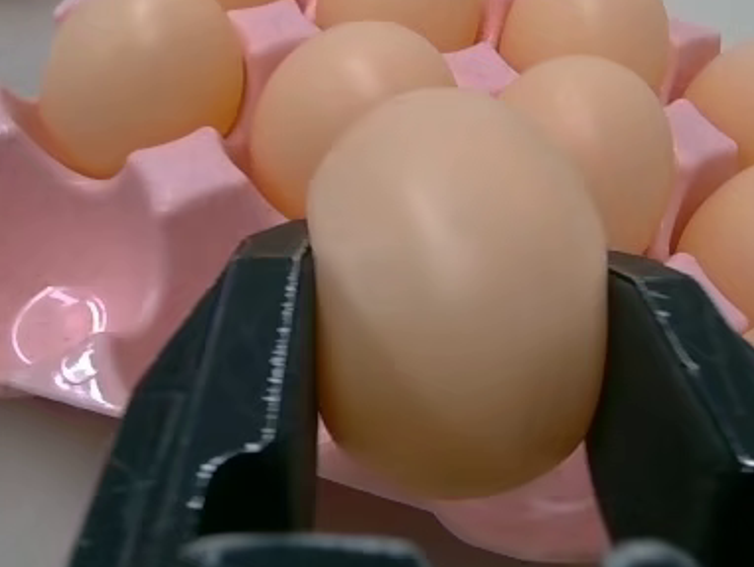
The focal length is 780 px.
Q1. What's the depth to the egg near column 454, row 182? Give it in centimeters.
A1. Approx. 8.2 cm.

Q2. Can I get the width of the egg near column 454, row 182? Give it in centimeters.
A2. Approx. 3.0 cm.

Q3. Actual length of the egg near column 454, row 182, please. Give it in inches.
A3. Approx. 1.8 in.

